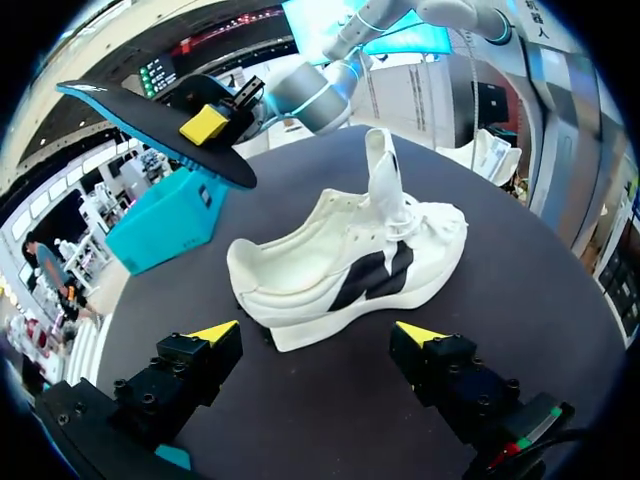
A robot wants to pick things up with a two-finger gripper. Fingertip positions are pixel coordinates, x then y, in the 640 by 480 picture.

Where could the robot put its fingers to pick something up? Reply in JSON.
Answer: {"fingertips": [[351, 183], [408, 170]]}

